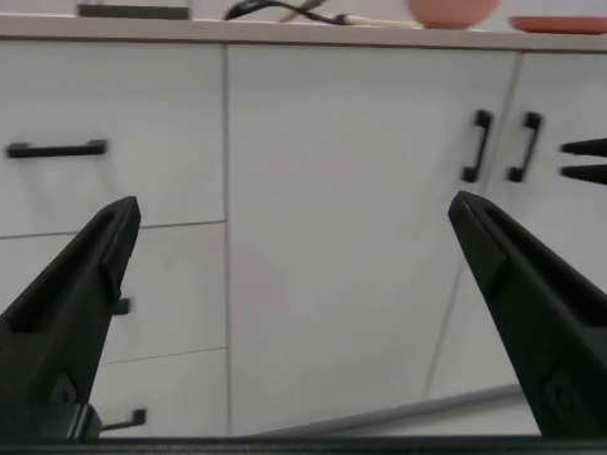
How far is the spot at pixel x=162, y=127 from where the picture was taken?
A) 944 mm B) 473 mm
B
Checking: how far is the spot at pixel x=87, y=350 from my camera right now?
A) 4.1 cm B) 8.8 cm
B
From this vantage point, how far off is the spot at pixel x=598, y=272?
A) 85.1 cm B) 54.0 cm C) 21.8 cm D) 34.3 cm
A
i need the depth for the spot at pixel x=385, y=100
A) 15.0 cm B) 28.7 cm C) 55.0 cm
C
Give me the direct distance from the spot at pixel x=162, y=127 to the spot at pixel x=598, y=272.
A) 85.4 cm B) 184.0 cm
A
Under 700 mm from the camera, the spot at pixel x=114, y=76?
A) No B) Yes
B
